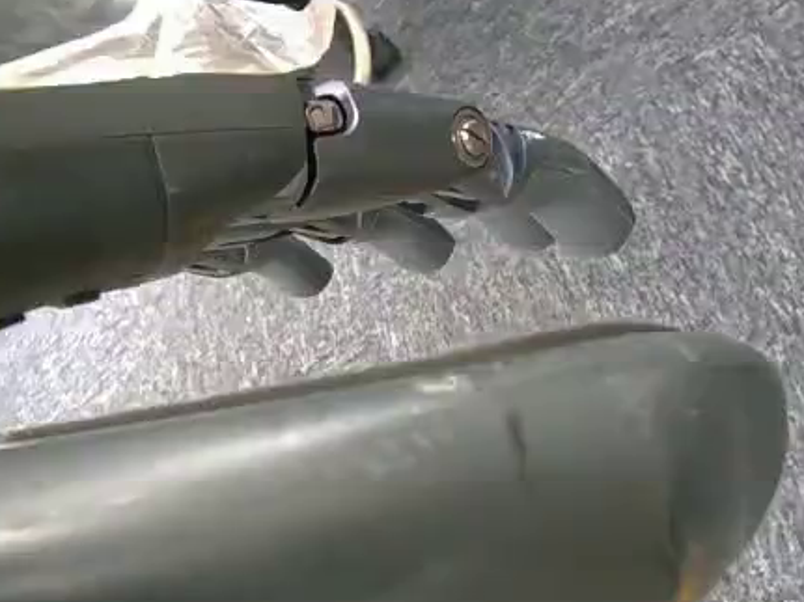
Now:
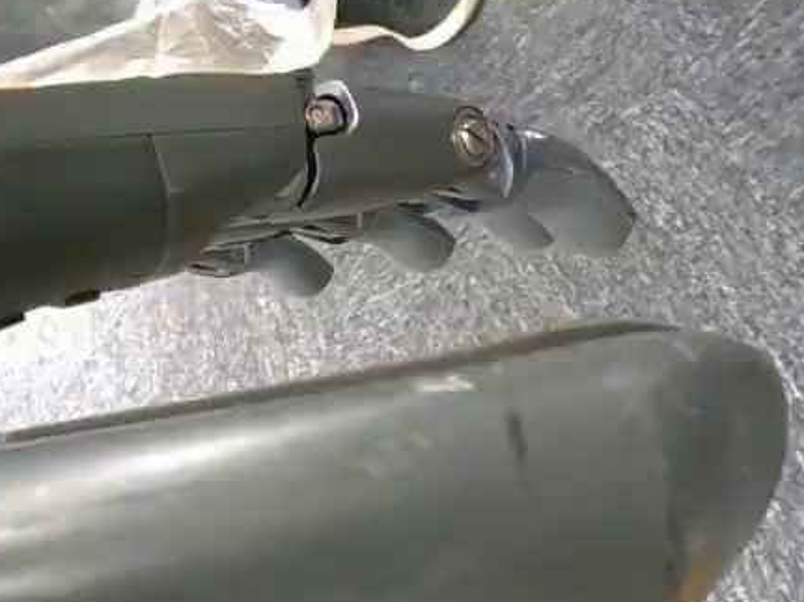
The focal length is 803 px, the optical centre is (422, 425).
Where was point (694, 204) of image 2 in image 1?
[763, 159]
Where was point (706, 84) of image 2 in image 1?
[791, 31]
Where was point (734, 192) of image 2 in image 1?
out of view
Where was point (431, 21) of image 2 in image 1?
out of view
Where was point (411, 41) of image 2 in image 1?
out of view
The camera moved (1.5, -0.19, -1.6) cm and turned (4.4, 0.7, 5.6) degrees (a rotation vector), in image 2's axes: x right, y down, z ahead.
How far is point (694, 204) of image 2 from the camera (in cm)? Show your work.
In image 1: (763, 159)
Lens distortion: small
Without the rotation = (763, 159) rotated by (-4.4, -0.7, -5.6) degrees = (720, 197)
Shift in x = 720 - 694 = 26 px
Pixels from centre = 720 - 422 = 298 px
Depth = (focal length × move right - pixels from centre × move ahead) / shift = (803 × 1.5 - 298 × (-1.6)) / 26 = (1204.5 - (-476.8)) / 26 = 1681.3 / 26 = 64.7 cm
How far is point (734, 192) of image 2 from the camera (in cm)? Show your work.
In image 1: out of view, so can't triangulate
Depth by eye ≈ 62.2 cm
